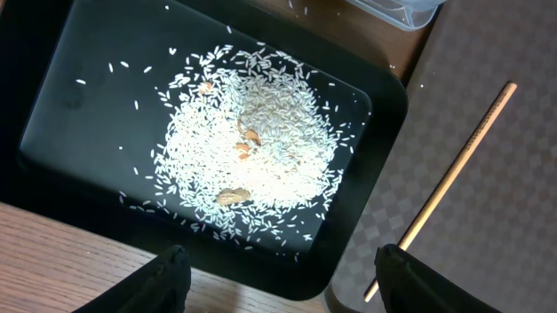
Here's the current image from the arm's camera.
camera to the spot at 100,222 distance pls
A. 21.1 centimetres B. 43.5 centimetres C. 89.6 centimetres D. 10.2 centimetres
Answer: A
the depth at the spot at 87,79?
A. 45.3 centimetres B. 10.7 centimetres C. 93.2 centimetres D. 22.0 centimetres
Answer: D
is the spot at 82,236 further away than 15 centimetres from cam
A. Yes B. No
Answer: A
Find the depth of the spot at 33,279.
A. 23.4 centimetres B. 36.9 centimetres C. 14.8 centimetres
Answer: A
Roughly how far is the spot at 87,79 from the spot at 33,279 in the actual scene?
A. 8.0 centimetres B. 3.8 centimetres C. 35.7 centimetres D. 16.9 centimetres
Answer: D
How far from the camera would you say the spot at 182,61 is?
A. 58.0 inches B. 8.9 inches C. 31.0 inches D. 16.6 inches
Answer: B
